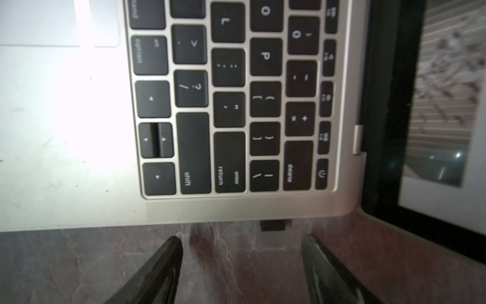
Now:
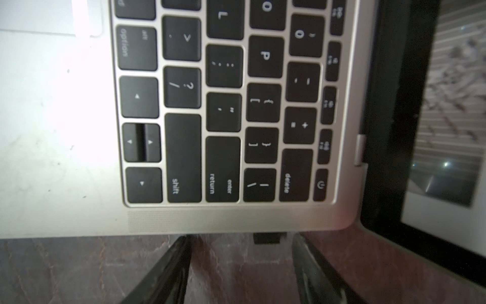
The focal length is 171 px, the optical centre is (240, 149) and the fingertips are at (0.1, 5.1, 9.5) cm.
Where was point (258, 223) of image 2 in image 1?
[264, 211]
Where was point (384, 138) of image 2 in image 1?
[380, 127]
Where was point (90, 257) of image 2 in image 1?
[112, 247]
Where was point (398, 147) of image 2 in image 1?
[393, 135]
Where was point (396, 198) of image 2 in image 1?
[393, 183]
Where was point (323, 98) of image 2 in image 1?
[321, 92]
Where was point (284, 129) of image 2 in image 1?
[285, 123]
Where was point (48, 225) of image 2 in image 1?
[76, 216]
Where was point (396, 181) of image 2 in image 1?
[392, 167]
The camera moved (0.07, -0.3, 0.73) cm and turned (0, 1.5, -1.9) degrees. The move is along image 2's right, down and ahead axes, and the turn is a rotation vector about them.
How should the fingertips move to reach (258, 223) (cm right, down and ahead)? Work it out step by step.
Same point in image 1: (264, 211)
Lens distortion: small, but non-square pixels can throw off triangulation
Estimated depth ≈ 9.1 cm
Right of the camera ≈ 1.0 cm
Down from the camera ≈ 3.7 cm
Offset = (right, down, depth) - fingertips = (1.0, 3.7, 9.1) - (0.1, 5.1, 9.5) = (0.9, -1.4, -0.4) cm
Between the fingers? maybe
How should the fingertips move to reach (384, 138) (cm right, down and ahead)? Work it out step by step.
Same point in image 1: (380, 127)
Lens distortion: small
With the camera's turn undone = (380, 127) rotated by (0, -1.5, 1.9) degrees = (373, 132)
Shift in x = 373 - 384 = -11 px
Pixels from centre = 373 - 240 = 133 px
Depth = (focal length · move right - pixels from centre · move ahead) / shift = (171 · 0.07 - 133 · 0.73) / (-11) = (11.97 - 97.09) / (-11) = -85.12 / (-11) = 7.7 cm
Right of the camera = (x - centre x) · depth / focal length = (384 - 240) · 7.7 / 171 = 6.5 cm
Down from the camera = (y - centre y) · depth / focal length = (138 - 149) · 7.7 / 171 = -0.5 cm
Offset = (right, down, depth) - fingertips = (6.5, -0.5, 7.7) - (0.1, 5.1, 9.5) = (6.4, -5.6, -1.8) cm
Between the fingers? no
